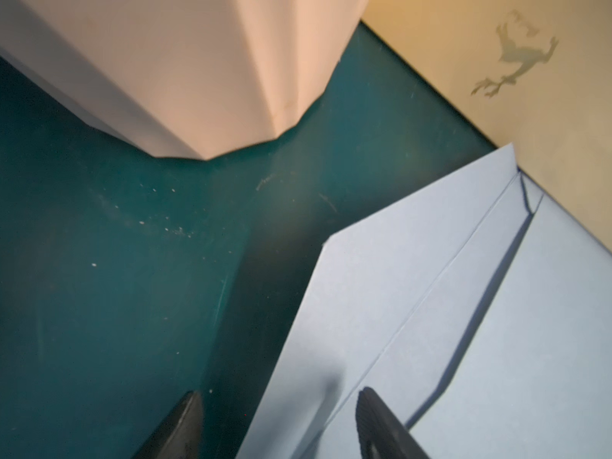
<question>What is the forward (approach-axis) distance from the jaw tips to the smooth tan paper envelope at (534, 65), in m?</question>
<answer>0.085m.</answer>
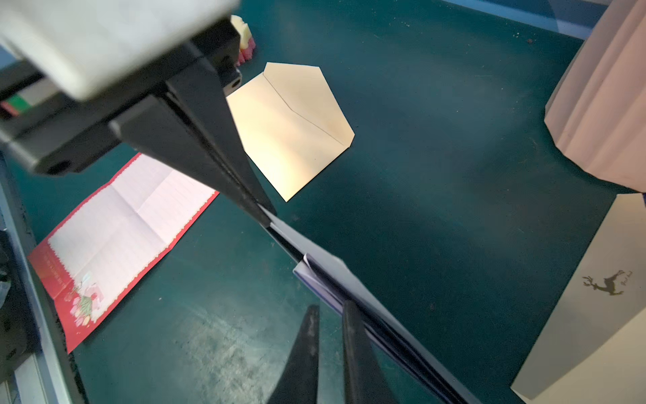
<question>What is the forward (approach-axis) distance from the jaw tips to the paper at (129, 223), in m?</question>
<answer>0.191m.</answer>
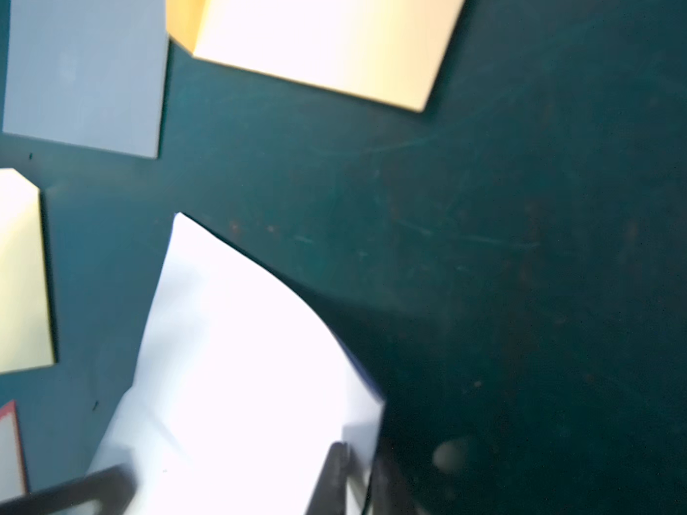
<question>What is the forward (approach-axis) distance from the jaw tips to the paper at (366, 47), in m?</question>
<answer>0.056m.</answer>
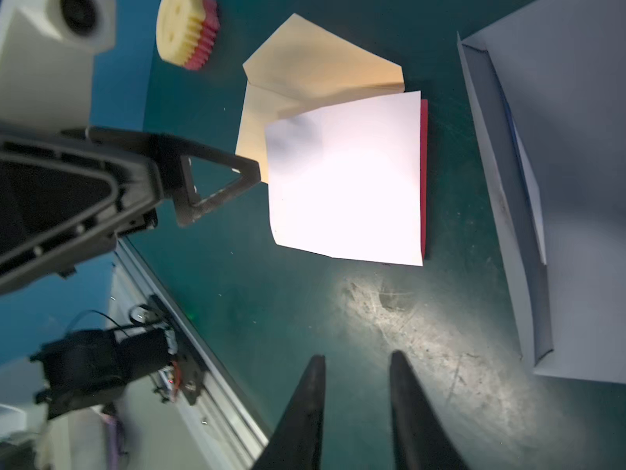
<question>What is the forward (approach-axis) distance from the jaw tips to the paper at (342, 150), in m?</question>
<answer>0.190m.</answer>
